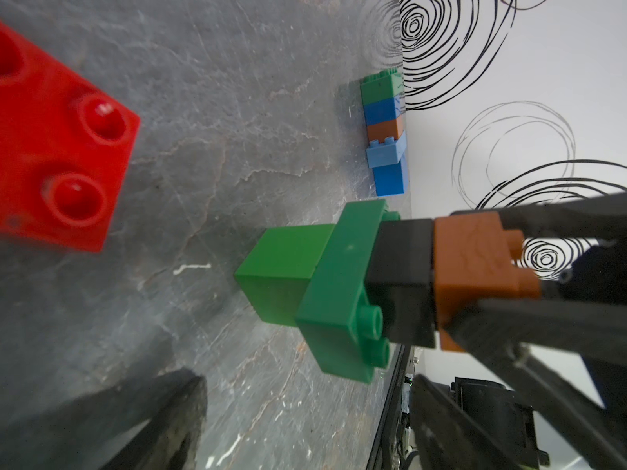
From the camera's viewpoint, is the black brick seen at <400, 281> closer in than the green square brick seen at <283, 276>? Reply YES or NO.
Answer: YES.
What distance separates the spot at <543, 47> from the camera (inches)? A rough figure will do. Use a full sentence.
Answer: From the lens, the spot at <543, 47> is about 18 inches away.
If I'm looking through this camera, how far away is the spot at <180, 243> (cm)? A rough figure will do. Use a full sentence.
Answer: The spot at <180, 243> lies at roughly 9 centimeters from the camera.
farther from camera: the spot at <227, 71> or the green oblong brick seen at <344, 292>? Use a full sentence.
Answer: Of the spot at <227, 71> and the green oblong brick seen at <344, 292>, the more distant from the viewpoint is the spot at <227, 71>.
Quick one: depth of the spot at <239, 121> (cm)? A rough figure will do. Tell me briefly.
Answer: The spot at <239, 121> sits 12 centimeters from the camera.
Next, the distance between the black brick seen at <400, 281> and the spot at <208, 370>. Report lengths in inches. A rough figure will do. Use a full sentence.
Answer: Between the black brick seen at <400, 281> and the spot at <208, 370>, the distance is 3 inches.
